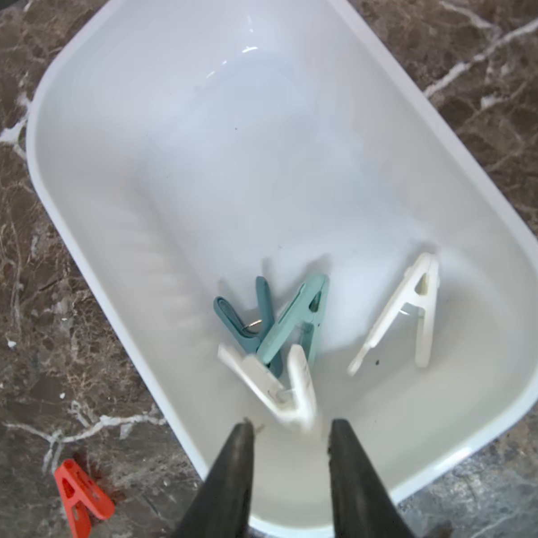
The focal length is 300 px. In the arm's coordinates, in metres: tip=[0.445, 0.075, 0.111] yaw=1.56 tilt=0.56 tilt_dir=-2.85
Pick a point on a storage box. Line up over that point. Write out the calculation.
Storage box: pixel (56, 197)
Spot straight below the gripper: (318, 365)
Error right in the picture ≈ -0.126 m
Error up in the picture ≈ 0.087 m
Picture right, in the arm's axes = (cos(yaw), sin(yaw)) = (cos(1.56), sin(1.56)) = (0.011, 1.000)
Picture up, in the arm's axes = (-sin(yaw), cos(yaw)) = (-1.000, 0.011)
Move = error right × picture right + error up × picture up = -0.126 × (0.011, 1.000) + 0.087 × (-1.000, 0.011) = (-0.088, -0.125) m
Target = tip + move = (0.445, 0.075) + (-0.088, -0.125) = (0.357, -0.050) m
Distance to move = √((-0.088)² + (-0.125)²) = 0.153 m
Lined up before moving (within 0.02 m)? 0.153 ≥ 0.02, so no
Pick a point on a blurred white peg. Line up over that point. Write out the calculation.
Blurred white peg: pixel (277, 389)
Spot straight below the gripper: (318, 365)
Error right in the picture ≈ -0.023 m
Error up in the picture ≈ -0.010 m
Picture right, in the arm's axes = (cos(yaw), sin(yaw)) = (cos(1.56), sin(1.56)) = (0.011, 1.000)
Picture up, in the arm's axes = (-sin(yaw), cos(yaw)) = (-1.000, 0.011)
Move = error right × picture right + error up × picture up = -0.023 × (0.011, 1.000) + (-0.010) × (-1.000, 0.011) = (0.010, -0.023) m
Target = tip + move = (0.445, 0.075) + (0.010, -0.023) = (0.455, 0.052) m
Distance to move = √(0.010² + (-0.023)²) = 0.025 m
Lined up before moving (within 0.02 m)? 0.025 ≥ 0.02, so no
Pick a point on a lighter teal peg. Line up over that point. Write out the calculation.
Lighter teal peg: pixel (297, 320)
Spot straight below the gripper: (318, 365)
Error right in the picture ≈ -0.013 m
Error up in the picture ≈ 0.026 m
Picture right, in the arm's axes = (cos(yaw), sin(yaw)) = (cos(1.56), sin(1.56)) = (0.011, 1.000)
Picture up, in the arm's axes = (-sin(yaw), cos(yaw)) = (-1.000, 0.011)
Move = error right × picture right + error up × picture up = -0.013 × (0.011, 1.000) + 0.026 × (-1.000, 0.011) = (-0.026, -0.013) m
Target = tip + move = (0.445, 0.075) + (-0.026, -0.013) = (0.419, 0.062) m
Distance to move = √((-0.026)² + (-0.013)²) = 0.029 m
Lined up before moving (within 0.02 m)? 0.029 ≥ 0.02, so no
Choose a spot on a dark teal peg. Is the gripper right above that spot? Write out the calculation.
Dark teal peg: pixel (238, 320)
Spot straight below the gripper: (318, 365)
Error right in the picture ≈ -0.049 m
Error up in the picture ≈ 0.025 m
Picture right, in the arm's axes = (cos(yaw), sin(yaw)) = (cos(1.56), sin(1.56)) = (0.011, 1.000)
Picture up, in the arm's axes = (-sin(yaw), cos(yaw)) = (-1.000, 0.011)
Move = error right × picture right + error up × picture up = -0.049 × (0.011, 1.000) + 0.025 × (-1.000, 0.011) = (-0.026, -0.049) m
Target = tip + move = (0.445, 0.075) + (-0.026, -0.049) = (0.419, 0.026) m
Distance to move = √((-0.026)² + (-0.049)²) = 0.055 m
Lined up (within 0.02 m)? 0.055 ≥ 0.02, so no
